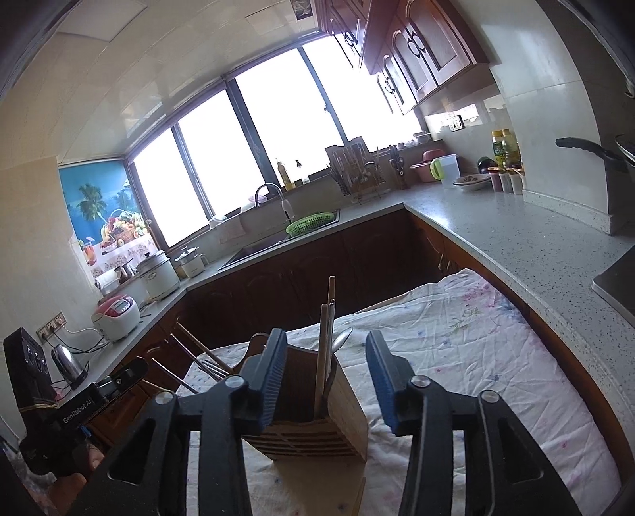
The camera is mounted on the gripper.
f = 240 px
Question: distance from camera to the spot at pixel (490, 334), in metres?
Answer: Approx. 0.303 metres.

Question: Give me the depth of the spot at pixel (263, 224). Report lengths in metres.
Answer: Approx. 1.849 metres.

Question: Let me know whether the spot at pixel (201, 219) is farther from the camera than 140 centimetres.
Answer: Yes.

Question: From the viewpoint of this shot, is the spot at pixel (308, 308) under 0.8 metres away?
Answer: No.

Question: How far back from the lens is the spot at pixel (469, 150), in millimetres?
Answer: Approx. 1210 millimetres.

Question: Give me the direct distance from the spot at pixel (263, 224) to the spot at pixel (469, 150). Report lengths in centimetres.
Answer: Approx. 159.2 centimetres.

